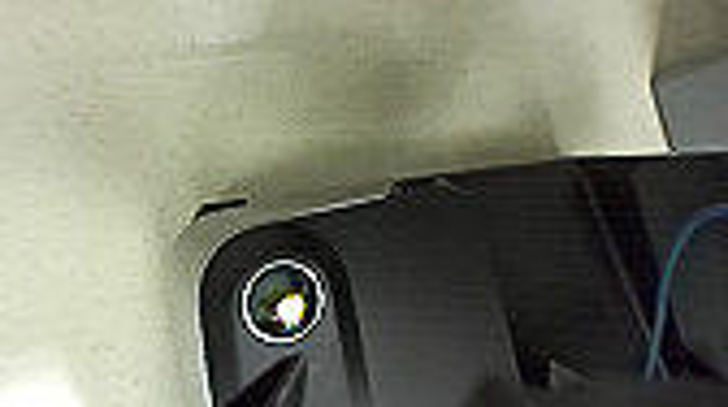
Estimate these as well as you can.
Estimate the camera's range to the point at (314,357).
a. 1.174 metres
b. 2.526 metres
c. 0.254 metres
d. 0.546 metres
c
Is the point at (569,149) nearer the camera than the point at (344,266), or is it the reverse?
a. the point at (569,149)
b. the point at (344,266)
b
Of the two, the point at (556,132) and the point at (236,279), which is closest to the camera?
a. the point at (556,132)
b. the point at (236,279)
b
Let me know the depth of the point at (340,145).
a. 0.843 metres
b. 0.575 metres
b
